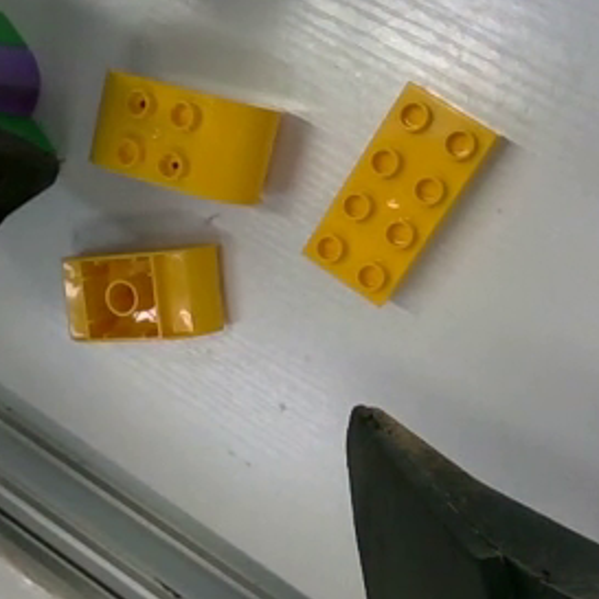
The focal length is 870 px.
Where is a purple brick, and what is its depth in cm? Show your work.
Location: (7, 69)
Opposite edges: (2, 112), (10, 47)
Apparent span = √((10 - 2)² + (112 - 47)²) = 65 px
Physical span ≈ 2.5 cm
Depth = focal length × physical span / apparent span = 870 × 2.5 / 65 = 33.5 cm
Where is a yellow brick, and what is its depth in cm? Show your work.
Location: (163, 295)
Opposite edges: (67, 303), (220, 289)
Apparent span = √((220 - 67)² + (303 - 289)²) = 154 px
Physical span ≈ 5.7 cm
Depth = focal length × physical span / apparent span = 870 × 5.7 / 154 = 32.2 cm
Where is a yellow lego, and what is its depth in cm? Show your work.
Location: (431, 148)
Opposite edges: (342, 279), (455, 109)
Apparent span = √((455 - 342)² + (279 - 109)²) = 204 px
Physical span ≈ 6.2 cm
Depth = focal length × physical span / apparent span = 870 × 6.2 / 204 = 26.4 cm
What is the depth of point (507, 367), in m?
0.278
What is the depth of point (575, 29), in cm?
25.3
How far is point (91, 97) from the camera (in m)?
0.325
